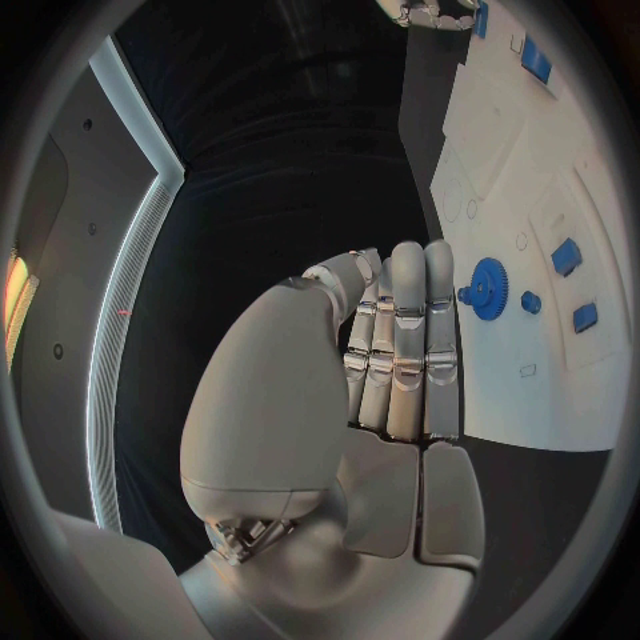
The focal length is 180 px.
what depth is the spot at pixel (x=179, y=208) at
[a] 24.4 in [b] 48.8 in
b
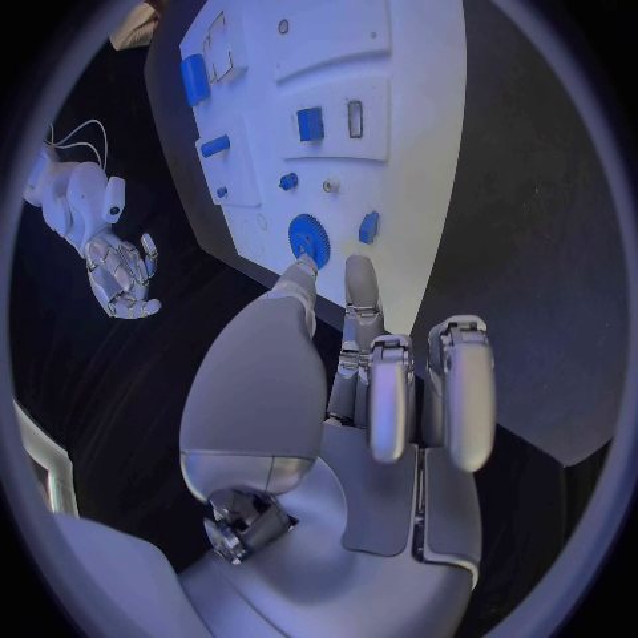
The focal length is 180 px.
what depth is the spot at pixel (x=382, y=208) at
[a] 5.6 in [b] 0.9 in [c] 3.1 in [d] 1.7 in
a
